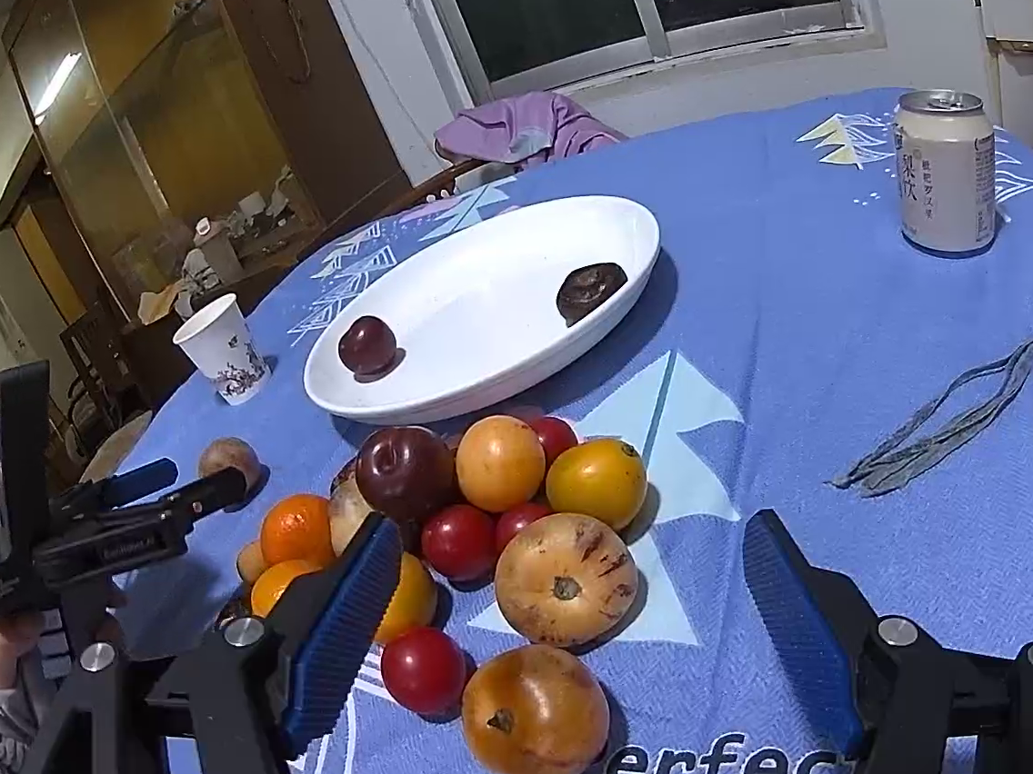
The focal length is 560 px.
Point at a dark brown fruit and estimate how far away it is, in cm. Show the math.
Location: (608, 276)
Edges: (557, 310), (617, 264)
Size in the image = √((617 - 557)² + (310 - 264)²) = 76 px
Real size ≈ 4.3 cm
Depth = focal length × real size / size in the image = 560 × 4.3 / 76 = 31.7 cm
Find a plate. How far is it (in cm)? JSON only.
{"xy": [472, 313], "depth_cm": 39.8}
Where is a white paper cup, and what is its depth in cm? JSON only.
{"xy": [215, 338], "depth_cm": 40.7}
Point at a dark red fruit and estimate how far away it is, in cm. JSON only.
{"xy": [422, 666], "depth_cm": 16.4}
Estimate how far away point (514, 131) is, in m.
1.15
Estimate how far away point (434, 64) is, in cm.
135.0
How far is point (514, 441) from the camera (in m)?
0.21
